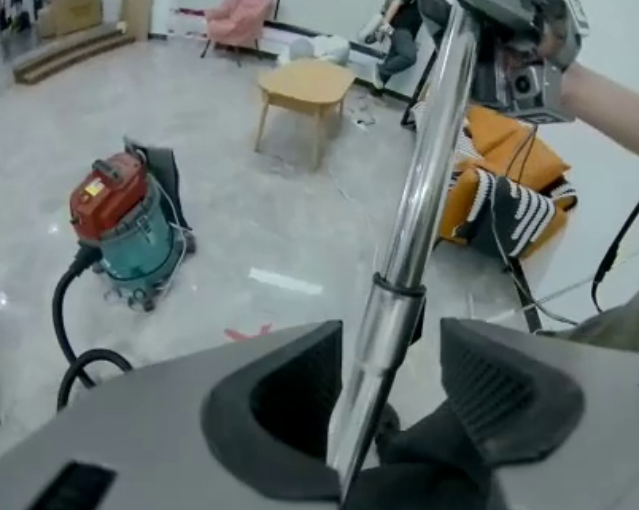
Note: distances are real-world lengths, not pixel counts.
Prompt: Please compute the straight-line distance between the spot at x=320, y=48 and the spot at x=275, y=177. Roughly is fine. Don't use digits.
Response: One hundred ninety-four centimetres.

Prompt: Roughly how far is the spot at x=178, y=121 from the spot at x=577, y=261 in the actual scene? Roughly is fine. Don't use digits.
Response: Two hundred sixty-four centimetres.

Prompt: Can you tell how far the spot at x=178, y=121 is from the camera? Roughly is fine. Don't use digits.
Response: One hundred fifty-seven centimetres.

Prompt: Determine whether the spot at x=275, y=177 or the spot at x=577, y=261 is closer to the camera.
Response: The spot at x=577, y=261.

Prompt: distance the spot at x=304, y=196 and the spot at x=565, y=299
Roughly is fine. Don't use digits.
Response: One hundred fifty centimetres.

